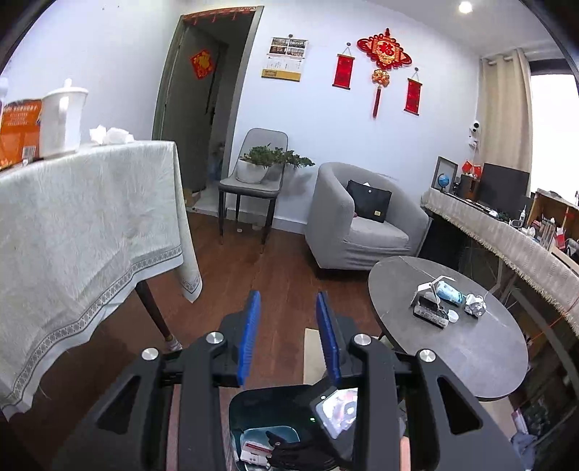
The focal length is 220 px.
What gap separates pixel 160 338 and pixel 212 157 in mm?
2471

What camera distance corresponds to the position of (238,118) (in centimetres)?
161.4

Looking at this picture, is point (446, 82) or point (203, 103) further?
point (203, 103)

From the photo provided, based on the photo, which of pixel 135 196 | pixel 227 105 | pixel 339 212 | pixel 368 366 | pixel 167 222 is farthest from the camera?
pixel 227 105

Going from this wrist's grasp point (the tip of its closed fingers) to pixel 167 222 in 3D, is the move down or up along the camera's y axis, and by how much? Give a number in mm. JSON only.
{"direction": "up", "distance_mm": 73}

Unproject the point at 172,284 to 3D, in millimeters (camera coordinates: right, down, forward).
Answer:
(-599, 234, 1035)

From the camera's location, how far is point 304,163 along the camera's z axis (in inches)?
60.65

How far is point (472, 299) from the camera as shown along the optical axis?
0.357 metres

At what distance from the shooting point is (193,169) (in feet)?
7.975

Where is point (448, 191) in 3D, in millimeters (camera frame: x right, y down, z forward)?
(1471, -443, 1612)

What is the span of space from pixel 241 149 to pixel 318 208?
80.1 centimetres

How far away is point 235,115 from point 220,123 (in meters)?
1.041

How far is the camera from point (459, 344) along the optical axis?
0.275m

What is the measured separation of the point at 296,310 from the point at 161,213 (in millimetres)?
820

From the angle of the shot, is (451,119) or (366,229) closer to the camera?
(366,229)

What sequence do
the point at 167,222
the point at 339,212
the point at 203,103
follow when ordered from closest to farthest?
the point at 167,222 < the point at 339,212 < the point at 203,103

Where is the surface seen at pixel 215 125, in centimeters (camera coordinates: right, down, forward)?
(-92.5, -146.1, 246.2)

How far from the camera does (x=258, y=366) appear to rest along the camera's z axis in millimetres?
732

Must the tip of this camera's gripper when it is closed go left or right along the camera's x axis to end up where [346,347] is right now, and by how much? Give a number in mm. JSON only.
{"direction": "right", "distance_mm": 23}

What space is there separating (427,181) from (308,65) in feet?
4.638

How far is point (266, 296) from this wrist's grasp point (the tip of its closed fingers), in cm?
102.4

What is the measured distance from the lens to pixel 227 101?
2306 mm

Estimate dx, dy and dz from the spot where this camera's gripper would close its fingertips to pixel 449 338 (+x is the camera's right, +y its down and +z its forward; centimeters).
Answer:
(28.8, 14.1, 15.9)

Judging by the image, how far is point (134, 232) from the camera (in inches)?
14.12

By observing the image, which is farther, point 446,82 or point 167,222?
point 446,82

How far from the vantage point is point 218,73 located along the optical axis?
2058 millimetres

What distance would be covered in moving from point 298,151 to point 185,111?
1398 millimetres
